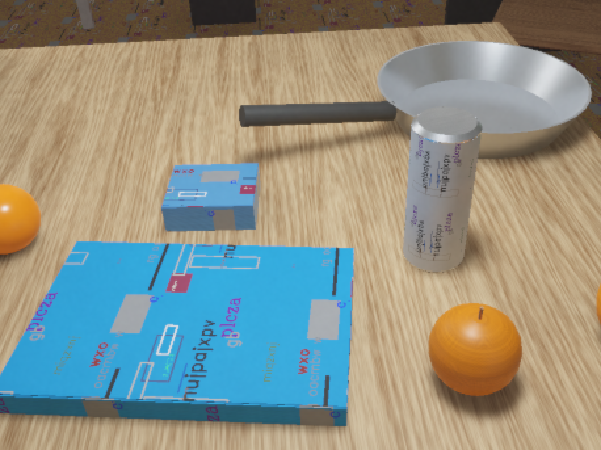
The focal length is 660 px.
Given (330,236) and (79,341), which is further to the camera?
(330,236)

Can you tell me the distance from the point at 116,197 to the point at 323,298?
0.886 ft

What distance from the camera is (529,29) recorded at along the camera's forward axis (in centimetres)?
187.7

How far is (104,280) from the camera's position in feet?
1.768

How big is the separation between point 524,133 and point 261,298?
32.8 cm

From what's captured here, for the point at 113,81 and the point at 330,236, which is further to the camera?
the point at 113,81

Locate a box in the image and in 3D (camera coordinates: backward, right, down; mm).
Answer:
[211, 197], at (-611, -81, -25)

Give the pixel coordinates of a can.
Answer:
(440, 186)

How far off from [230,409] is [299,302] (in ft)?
0.341

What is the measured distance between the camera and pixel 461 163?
1.601ft

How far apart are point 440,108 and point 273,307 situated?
20.2 centimetres

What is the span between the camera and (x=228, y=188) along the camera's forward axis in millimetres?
622

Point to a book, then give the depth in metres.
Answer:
(189, 336), 0.485 metres

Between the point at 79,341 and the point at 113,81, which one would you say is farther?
the point at 113,81

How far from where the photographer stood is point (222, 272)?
540 mm

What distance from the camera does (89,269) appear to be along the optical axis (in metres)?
0.550

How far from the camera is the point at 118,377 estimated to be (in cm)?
45.8

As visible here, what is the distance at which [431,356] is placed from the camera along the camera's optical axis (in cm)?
44.6

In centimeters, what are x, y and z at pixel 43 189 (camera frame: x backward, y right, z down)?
(-68.5, -26.1, -3.6)

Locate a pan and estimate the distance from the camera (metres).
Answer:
(465, 83), 0.836 metres

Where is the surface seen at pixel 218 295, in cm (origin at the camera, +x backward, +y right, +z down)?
(-51.8, -6.4, 5.5)
